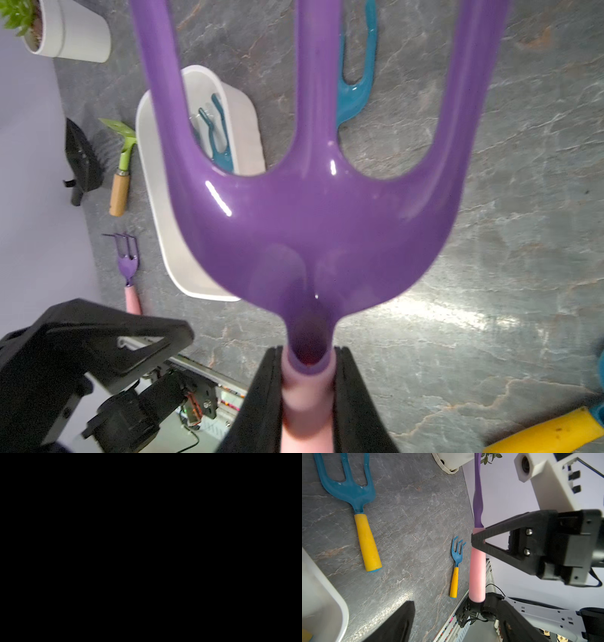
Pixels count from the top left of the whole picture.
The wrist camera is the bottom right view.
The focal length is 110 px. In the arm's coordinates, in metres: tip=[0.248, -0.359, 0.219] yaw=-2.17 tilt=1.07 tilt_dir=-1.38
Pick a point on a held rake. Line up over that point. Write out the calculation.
Held rake: pixel (476, 574)
Going straight down, the gripper lands at: (376, 586)
Gap right in the image ≈ 0.047 m
Gap up in the image ≈ 0.025 m
Image right, in the arm's axes = (cos(yaw), sin(yaw)) = (cos(-2.17), sin(-2.17)) = (-0.564, -0.826)
Image up, in the arm's axes = (-sin(yaw), cos(yaw)) = (0.826, -0.564)
Move = gap right × image right + gap up × image up = 0.047 × (-0.564, -0.826) + 0.025 × (0.826, -0.564) = (-0.006, -0.053) m
Target = tip + move = (0.248, -0.359) + (-0.006, -0.053) = (0.242, -0.412) m
Distance to move = √((-0.006)² + (-0.053)²) = 0.053 m
Already lined up (within 0.02 m)? 0.053 ≥ 0.02, so no
